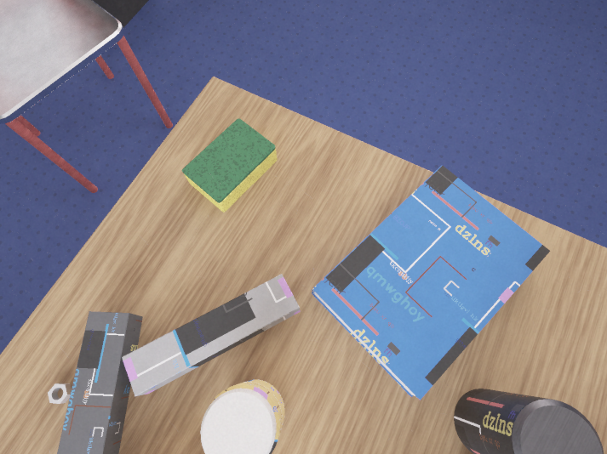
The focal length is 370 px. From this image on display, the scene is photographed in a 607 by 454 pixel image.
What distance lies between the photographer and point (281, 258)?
45.3cm

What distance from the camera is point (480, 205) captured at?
0.44 metres

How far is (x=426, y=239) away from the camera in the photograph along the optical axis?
429 millimetres

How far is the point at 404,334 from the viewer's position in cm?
39.2

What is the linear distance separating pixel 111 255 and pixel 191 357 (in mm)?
177

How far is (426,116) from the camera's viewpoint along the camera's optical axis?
4.820 ft

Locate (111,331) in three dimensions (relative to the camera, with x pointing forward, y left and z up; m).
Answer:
(0.386, 0.205, -0.113)

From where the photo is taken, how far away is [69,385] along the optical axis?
0.40 meters

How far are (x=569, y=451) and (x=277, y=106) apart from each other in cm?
48.4

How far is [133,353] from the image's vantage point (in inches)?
14.91

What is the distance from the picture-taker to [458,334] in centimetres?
39.3

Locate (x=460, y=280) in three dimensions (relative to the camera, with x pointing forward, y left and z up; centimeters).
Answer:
(41.3, -17.3, -5.9)

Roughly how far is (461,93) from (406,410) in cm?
143.5

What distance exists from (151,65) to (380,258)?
154.5cm

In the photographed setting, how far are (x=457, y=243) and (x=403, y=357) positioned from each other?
0.471 ft

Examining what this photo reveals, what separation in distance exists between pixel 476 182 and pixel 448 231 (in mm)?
1060

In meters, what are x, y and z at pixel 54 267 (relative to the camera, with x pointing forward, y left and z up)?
(1.255, 0.870, -0.142)

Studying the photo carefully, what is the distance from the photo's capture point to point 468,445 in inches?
14.46
